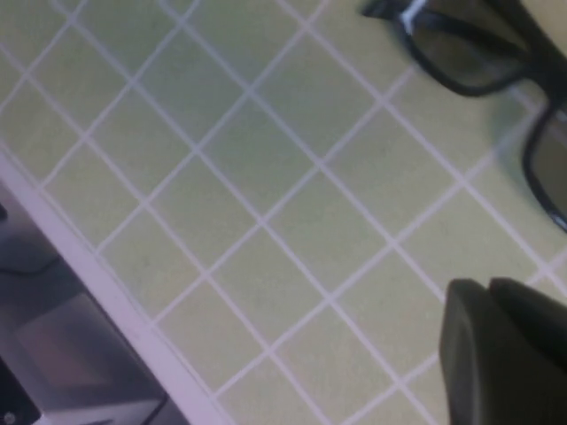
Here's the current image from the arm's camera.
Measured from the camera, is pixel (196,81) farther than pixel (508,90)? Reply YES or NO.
YES
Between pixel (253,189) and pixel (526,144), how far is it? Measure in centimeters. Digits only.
12.7
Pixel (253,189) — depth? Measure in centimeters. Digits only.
27.1
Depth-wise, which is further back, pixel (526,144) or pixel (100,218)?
pixel (100,218)
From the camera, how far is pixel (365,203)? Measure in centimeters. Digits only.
25.7
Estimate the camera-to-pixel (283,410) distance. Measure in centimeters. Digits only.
27.0
